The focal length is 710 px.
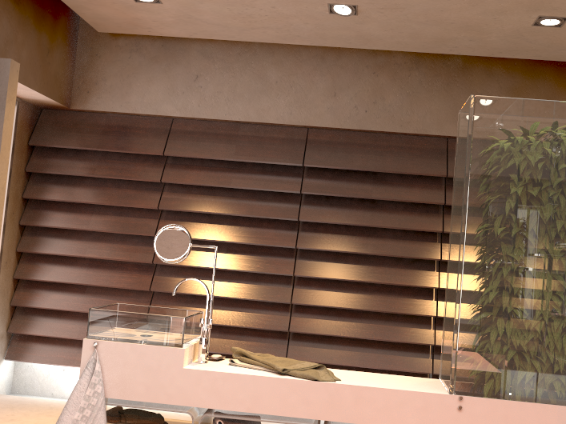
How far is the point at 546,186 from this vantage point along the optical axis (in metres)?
2.79

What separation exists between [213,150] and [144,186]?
1.84 ft

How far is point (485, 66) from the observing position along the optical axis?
4857mm

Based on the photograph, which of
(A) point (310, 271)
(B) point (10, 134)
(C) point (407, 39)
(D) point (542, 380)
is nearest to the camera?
(D) point (542, 380)

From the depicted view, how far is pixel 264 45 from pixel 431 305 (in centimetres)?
215

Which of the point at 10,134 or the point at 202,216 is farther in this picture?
the point at 202,216

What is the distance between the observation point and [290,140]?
4994mm

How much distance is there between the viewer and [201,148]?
16.4ft

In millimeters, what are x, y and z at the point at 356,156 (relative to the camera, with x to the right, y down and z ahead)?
(510, -385, 4888)

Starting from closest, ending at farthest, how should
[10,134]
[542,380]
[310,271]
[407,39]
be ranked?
[542,380] < [10,134] < [407,39] < [310,271]

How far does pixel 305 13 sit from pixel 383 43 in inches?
26.8

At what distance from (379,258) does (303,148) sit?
934mm

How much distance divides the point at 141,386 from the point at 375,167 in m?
2.48

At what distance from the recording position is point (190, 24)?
14.9 ft

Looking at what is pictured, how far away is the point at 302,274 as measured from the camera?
483cm

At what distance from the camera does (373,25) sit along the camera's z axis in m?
4.21

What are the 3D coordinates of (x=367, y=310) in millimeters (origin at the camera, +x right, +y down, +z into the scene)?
(572, 660, 4769)

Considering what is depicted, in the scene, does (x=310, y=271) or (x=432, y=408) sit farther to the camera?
(x=310, y=271)

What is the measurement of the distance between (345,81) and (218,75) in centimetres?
91

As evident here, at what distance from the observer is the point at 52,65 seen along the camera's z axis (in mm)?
4826

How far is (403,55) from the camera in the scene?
4.92 m

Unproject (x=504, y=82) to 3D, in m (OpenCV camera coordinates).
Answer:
(1.53, -0.89, 4.83)

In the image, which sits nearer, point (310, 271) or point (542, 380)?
point (542, 380)
